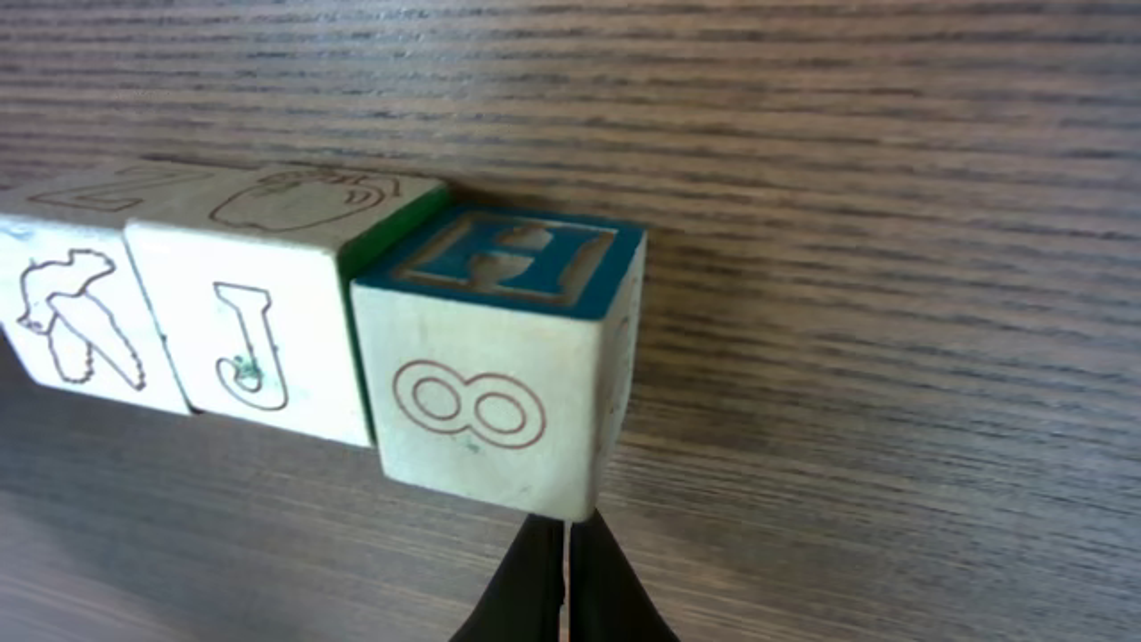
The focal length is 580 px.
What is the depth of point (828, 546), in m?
0.104
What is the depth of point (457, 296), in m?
0.062
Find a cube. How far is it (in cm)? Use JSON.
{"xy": [496, 302], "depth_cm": 6.1}
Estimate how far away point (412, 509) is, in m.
0.130
